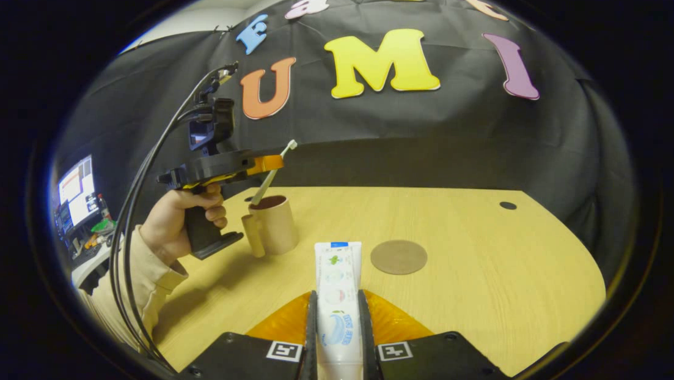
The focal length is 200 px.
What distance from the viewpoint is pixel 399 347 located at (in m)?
0.052

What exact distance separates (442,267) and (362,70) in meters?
0.663

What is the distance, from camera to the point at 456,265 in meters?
0.224

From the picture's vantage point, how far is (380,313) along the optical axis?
9.2 centimetres

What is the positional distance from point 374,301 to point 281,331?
6.5cm

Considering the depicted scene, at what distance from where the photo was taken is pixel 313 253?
31.8cm

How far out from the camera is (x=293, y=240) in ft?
1.105

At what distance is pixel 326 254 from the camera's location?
0.144 meters

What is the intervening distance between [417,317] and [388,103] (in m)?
0.601

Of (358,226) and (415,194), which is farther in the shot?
(415,194)

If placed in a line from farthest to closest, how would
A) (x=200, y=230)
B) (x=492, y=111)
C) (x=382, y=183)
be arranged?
1. (x=382, y=183)
2. (x=492, y=111)
3. (x=200, y=230)

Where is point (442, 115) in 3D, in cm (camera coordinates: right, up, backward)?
(29.9, 25.0, -46.8)

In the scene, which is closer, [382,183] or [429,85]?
[429,85]

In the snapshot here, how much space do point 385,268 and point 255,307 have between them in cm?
19.4

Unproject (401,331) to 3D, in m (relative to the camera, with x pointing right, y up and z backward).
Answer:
(0.032, -0.080, -0.069)

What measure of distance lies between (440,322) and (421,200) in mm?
380

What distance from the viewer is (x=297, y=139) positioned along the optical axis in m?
0.711

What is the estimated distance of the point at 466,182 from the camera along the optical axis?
0.508 meters

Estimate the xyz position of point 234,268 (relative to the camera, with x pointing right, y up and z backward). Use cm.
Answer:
(-18.7, -15.6, -29.1)

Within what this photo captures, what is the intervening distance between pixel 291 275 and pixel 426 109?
0.576 m

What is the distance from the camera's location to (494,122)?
391mm

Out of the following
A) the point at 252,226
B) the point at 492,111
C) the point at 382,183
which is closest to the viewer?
the point at 252,226

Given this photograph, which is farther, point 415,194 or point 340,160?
point 340,160
